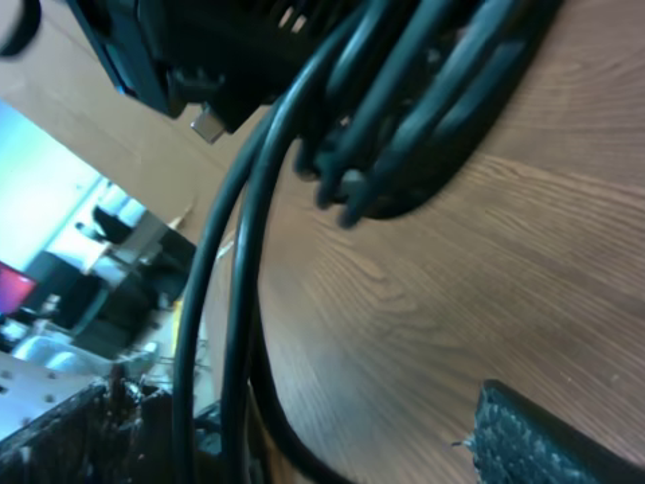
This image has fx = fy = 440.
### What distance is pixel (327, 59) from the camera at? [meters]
0.118 m

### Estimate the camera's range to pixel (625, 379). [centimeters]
24.5 cm

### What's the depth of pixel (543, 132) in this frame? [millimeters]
412 mm

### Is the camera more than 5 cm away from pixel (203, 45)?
yep

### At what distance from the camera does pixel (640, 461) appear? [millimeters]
220 mm

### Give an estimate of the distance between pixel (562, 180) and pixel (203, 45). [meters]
0.337 m

